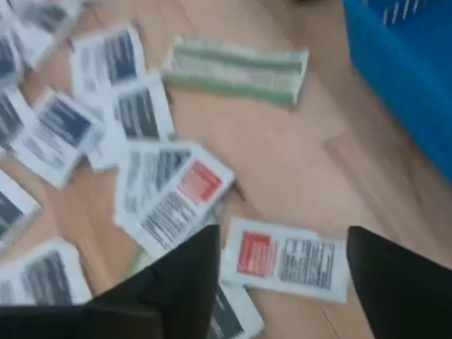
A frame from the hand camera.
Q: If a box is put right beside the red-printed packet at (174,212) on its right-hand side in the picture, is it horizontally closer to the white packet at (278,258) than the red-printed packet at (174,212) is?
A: yes
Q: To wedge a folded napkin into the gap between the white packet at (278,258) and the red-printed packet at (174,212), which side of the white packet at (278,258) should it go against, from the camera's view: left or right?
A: left
